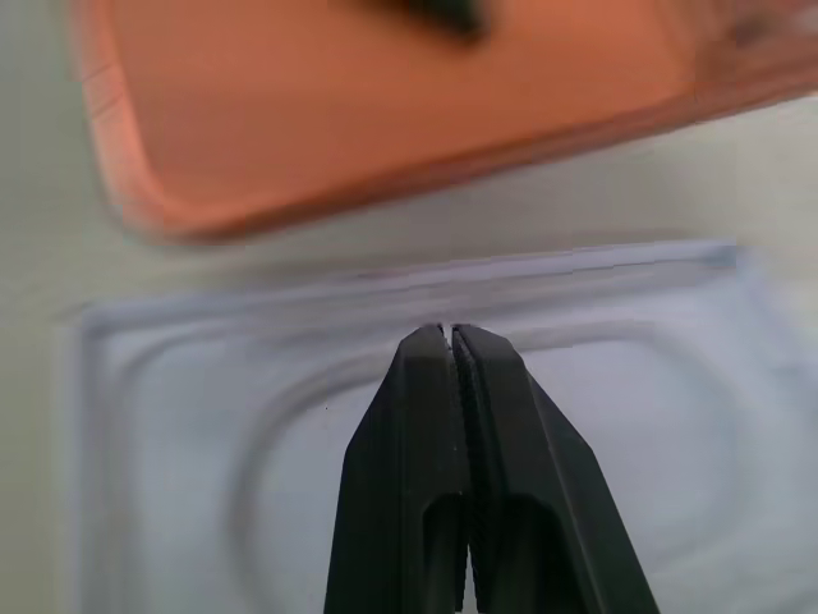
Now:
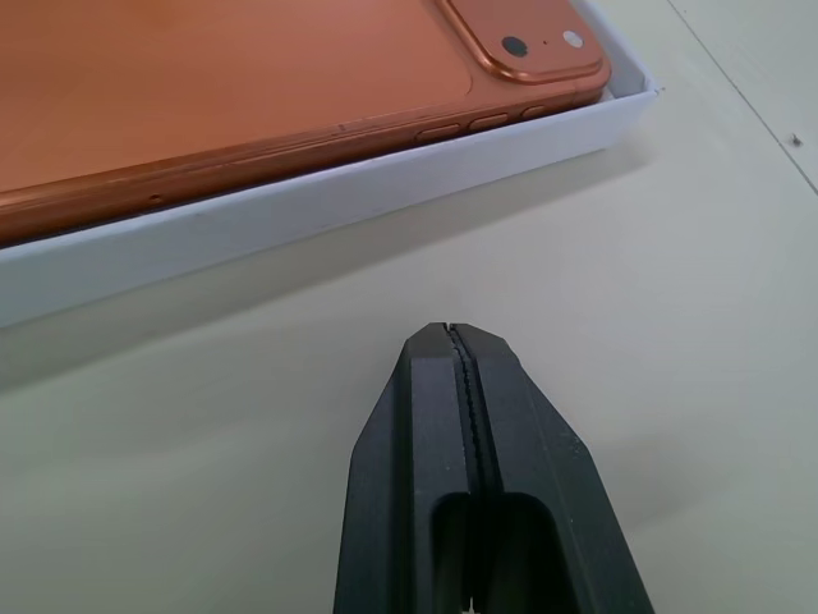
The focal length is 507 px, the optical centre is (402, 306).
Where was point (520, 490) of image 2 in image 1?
on the gripper
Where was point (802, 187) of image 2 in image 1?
out of view
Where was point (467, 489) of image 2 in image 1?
on the gripper
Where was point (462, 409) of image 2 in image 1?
on the gripper
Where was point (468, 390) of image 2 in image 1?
on the gripper
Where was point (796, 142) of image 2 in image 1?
out of view
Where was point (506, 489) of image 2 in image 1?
on the gripper
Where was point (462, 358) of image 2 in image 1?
on the gripper
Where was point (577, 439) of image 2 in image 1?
on the gripper
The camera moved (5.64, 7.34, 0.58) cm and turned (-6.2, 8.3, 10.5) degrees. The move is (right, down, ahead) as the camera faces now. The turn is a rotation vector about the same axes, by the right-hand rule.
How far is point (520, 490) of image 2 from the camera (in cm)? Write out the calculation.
In image 1: it moves with the camera, so can't triangulate
Depth by eye ~ 5.8 cm
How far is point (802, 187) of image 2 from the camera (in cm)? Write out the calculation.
In image 1: out of view, so can't triangulate
Depth by eye ~ 17.7 cm
